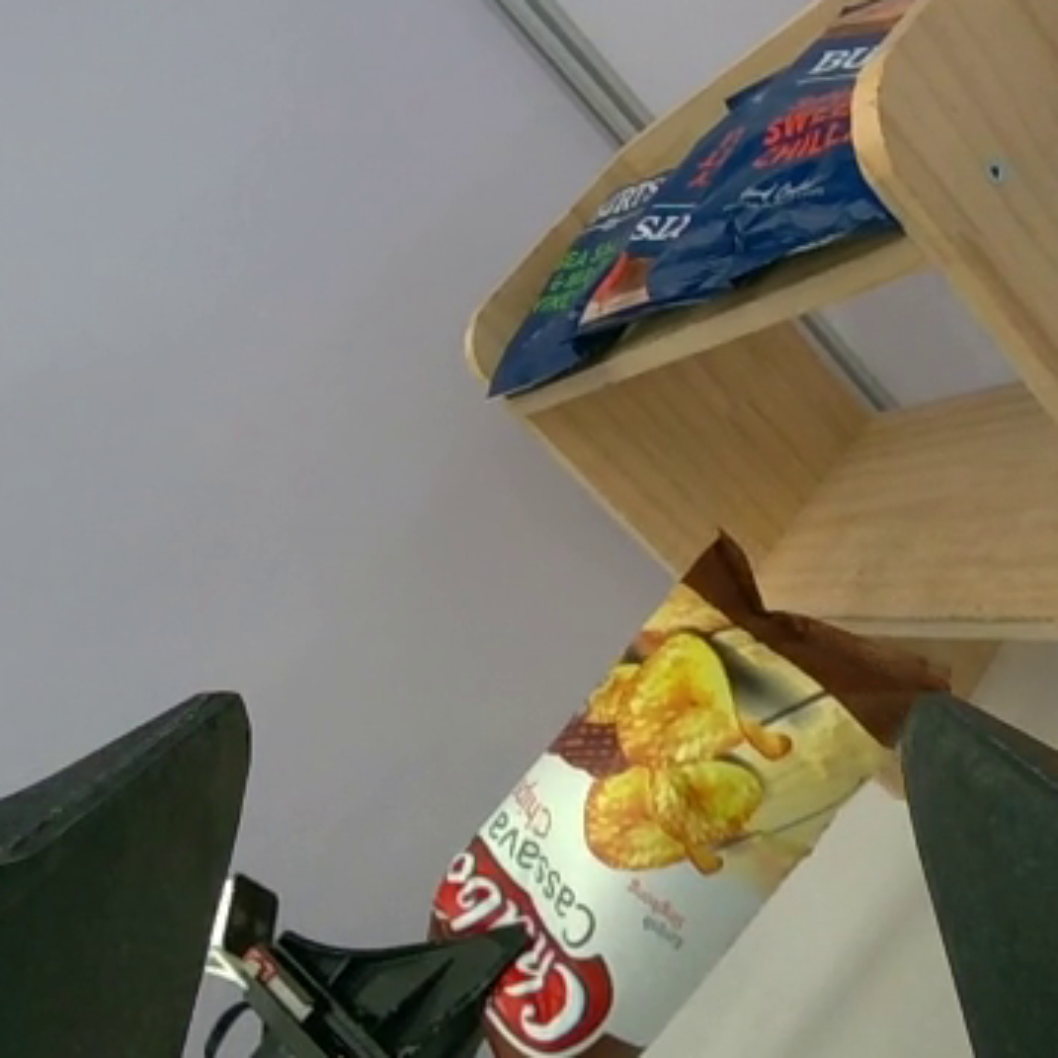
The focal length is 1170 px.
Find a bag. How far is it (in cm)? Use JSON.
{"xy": [739, 721], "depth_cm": 49.8}
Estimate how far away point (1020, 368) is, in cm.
42.7
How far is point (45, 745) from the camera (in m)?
0.78
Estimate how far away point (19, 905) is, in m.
0.09
